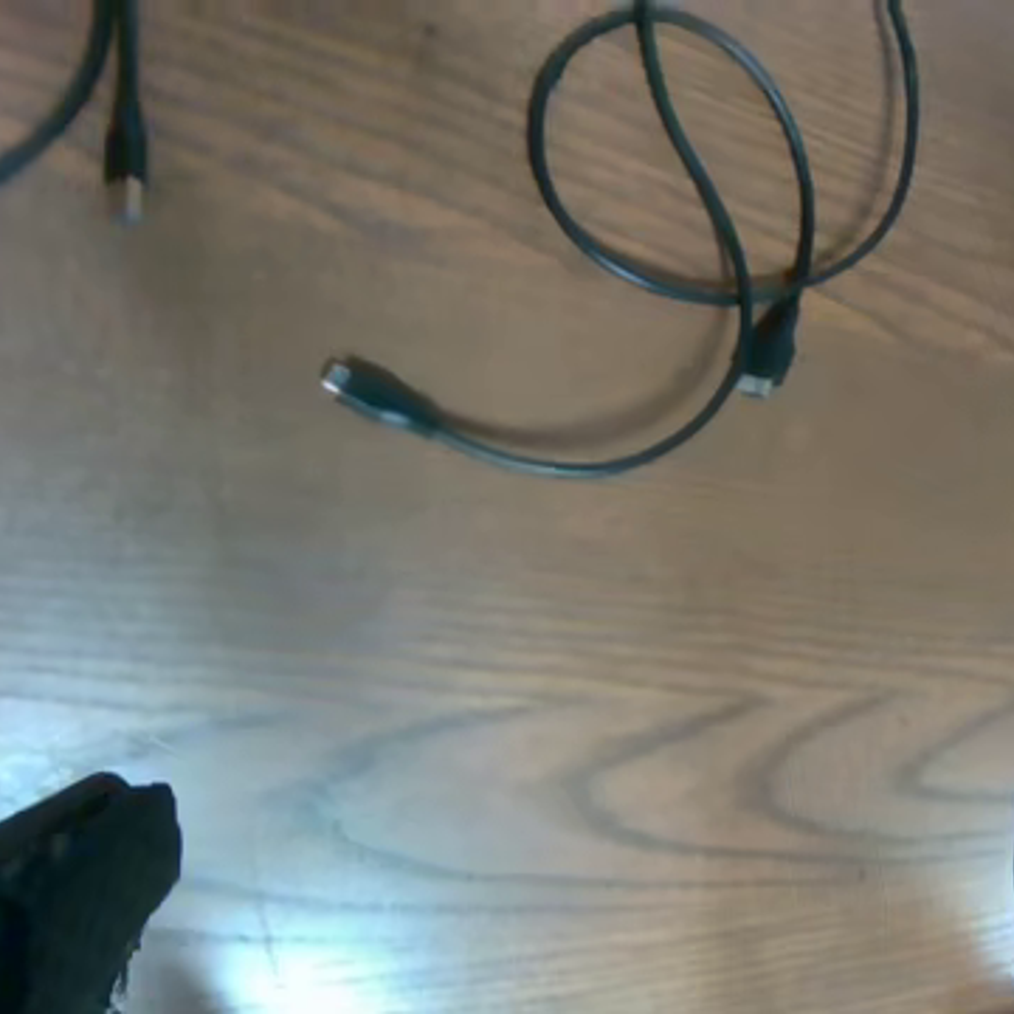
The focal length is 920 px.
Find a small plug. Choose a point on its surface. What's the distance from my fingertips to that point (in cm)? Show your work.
Where the fingertips would meet: pixel (597, 831), depth ≈ 9.5 cm
Small plug: pixel (773, 339), depth ≈ 42.2 cm
Ahead = object depth - fingertip depth = 42.2 - 9.5 = 32.7 cm
Right of the fingertips ≈ 7.8 cm
Down from the fingertips ≈ -11.1 cm
Total distance = √(ahead² + right² + down²) = √(32.7² + 7.8² + (-11.1)²) = 35.4 cm
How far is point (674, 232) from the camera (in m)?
0.408
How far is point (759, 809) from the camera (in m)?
0.445
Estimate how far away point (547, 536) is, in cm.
38.9
